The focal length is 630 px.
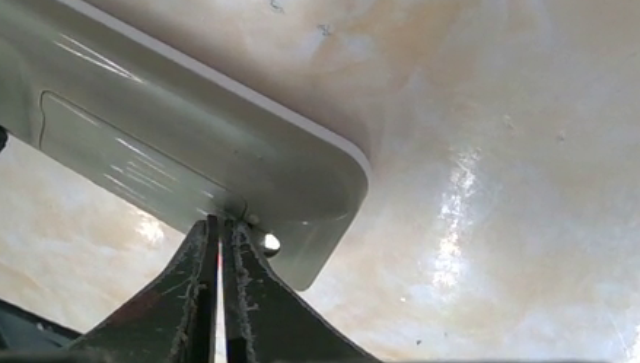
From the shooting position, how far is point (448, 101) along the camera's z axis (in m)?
0.133

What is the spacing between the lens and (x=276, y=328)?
84 mm

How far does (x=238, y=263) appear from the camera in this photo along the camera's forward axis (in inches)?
4.37

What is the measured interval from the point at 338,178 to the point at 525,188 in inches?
1.55

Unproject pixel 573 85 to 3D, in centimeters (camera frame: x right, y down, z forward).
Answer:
(4.6, -1.8, 12.1)

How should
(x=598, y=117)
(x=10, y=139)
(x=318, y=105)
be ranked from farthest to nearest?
(x=10, y=139) > (x=318, y=105) > (x=598, y=117)

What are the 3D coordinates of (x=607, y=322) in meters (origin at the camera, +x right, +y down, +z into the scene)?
(0.066, 0.032, 0.158)

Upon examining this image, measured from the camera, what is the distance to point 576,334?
0.164 meters

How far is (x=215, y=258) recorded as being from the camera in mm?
116

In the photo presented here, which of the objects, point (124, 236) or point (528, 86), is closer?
point (528, 86)

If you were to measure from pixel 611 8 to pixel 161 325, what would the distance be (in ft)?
0.291

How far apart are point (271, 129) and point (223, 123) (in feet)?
0.035

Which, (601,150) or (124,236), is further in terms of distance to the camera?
(124,236)

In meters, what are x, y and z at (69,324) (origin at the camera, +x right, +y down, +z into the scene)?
(-0.114, 0.065, 0.277)

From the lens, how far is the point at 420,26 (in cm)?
12.4

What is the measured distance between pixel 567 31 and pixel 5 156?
0.181 meters

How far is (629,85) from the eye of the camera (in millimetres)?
118

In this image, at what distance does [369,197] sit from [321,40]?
44 mm

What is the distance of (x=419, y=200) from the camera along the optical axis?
6.02 inches

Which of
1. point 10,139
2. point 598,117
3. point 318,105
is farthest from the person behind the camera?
point 10,139

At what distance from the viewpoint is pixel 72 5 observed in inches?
5.60
